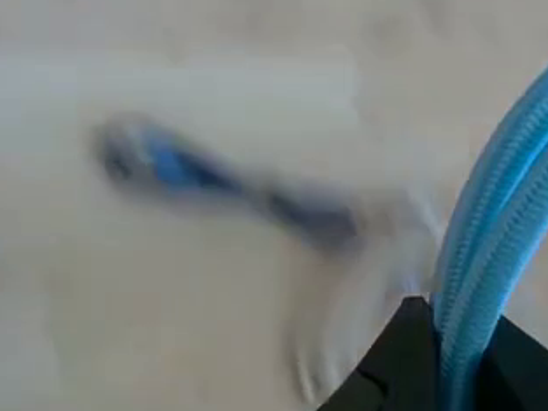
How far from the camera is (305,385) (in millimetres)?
358

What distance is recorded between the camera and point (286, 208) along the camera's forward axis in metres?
0.339

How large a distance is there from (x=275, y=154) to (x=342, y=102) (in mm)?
57

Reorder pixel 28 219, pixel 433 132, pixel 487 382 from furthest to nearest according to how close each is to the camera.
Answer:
pixel 433 132 → pixel 28 219 → pixel 487 382

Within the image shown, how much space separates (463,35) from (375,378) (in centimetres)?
37.7

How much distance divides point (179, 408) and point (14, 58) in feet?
0.620

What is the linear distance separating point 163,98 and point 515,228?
9.75 inches

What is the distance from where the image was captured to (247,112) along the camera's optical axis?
322 millimetres

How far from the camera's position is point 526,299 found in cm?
46.6

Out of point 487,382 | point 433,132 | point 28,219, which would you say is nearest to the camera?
point 487,382

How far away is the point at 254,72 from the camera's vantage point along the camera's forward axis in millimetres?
322

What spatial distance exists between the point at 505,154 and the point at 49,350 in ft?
0.850

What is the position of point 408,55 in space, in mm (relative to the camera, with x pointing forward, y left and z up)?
(374, -91, 101)

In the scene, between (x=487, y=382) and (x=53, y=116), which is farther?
(x=53, y=116)

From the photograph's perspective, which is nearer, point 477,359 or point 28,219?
point 477,359

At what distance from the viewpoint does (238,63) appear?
1.039 feet

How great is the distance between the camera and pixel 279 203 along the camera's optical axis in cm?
33.6

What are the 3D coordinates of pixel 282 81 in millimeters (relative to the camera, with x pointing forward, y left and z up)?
(330, -6, 71)

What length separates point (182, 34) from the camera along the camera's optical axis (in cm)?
30.1

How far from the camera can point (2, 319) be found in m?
0.276

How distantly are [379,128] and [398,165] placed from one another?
30 millimetres

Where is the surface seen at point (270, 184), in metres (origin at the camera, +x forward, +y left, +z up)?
(0.333, 0.001, 0.012)

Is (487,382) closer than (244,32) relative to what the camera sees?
Yes
